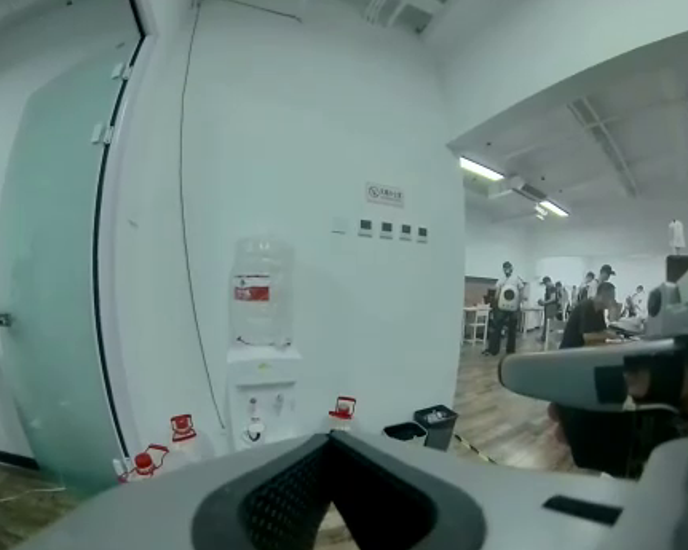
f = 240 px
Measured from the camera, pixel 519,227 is 5.36 metres away.
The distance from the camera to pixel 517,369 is 0.13 metres.
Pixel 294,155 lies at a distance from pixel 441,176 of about 1.02 metres.
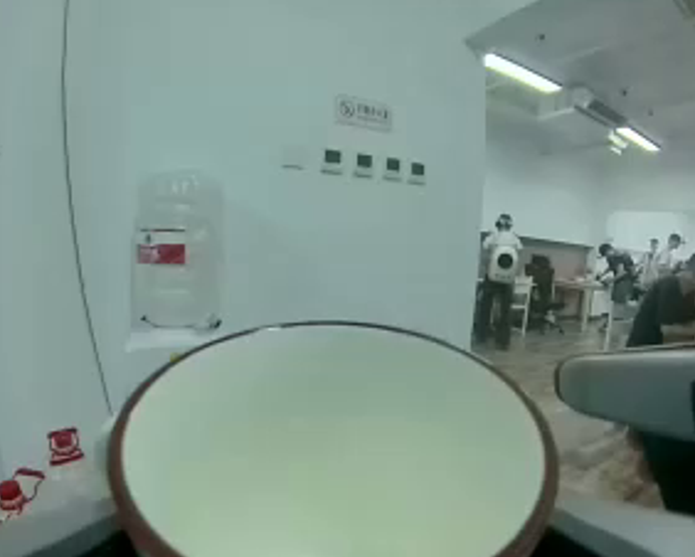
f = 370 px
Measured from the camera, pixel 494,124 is 4.61 metres away.
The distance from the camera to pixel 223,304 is 1.28 metres.
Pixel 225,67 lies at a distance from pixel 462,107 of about 1.10 metres.
